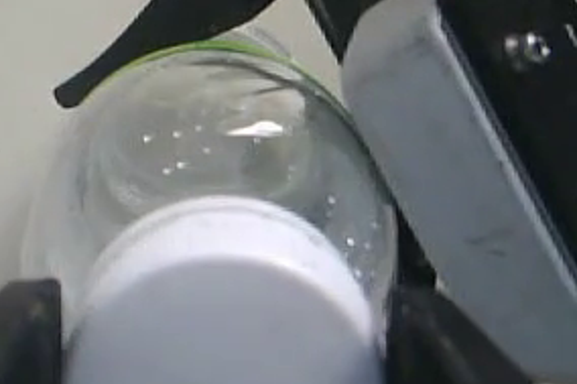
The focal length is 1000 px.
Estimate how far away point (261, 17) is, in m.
0.362
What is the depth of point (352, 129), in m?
0.178
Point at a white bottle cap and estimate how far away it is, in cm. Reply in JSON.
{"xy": [208, 315], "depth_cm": 10.8}
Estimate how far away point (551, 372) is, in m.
0.172
